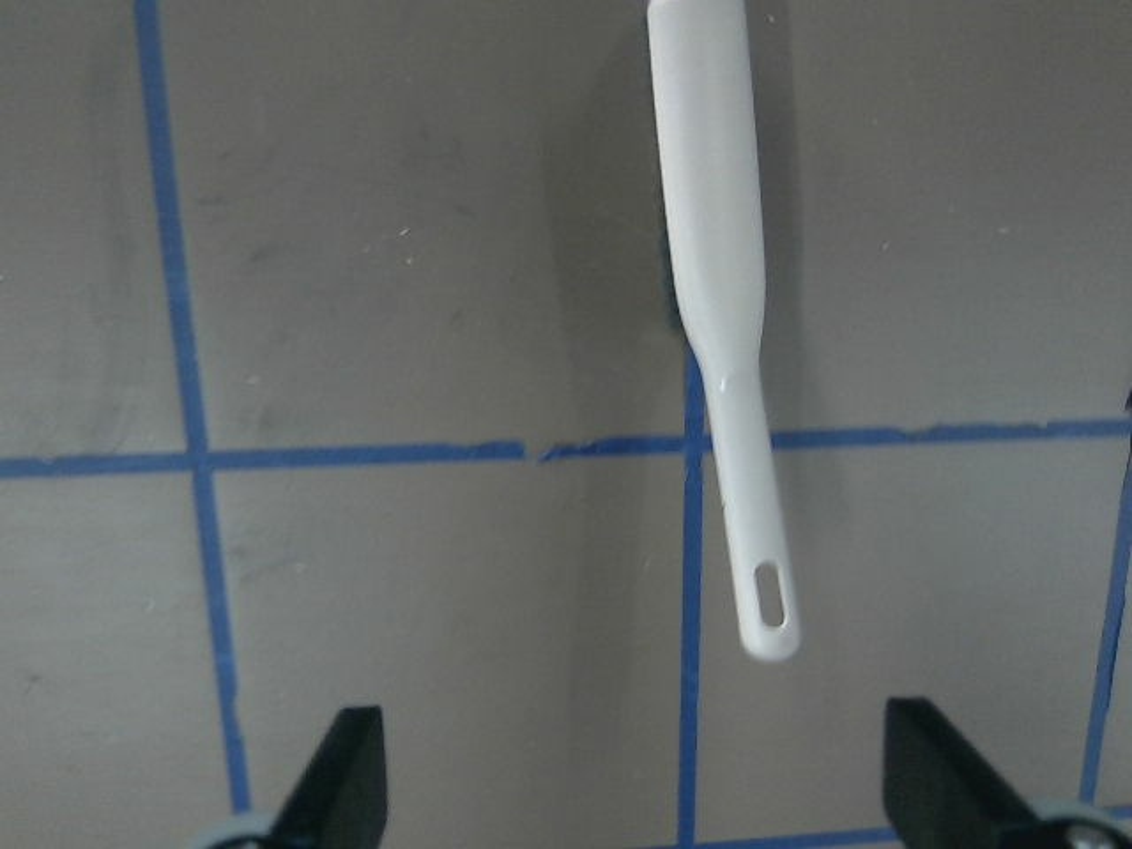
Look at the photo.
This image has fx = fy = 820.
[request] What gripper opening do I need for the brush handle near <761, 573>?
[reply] 0.023 m
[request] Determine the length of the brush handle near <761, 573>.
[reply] 0.120 m
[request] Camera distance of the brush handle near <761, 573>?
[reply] 0.353 m
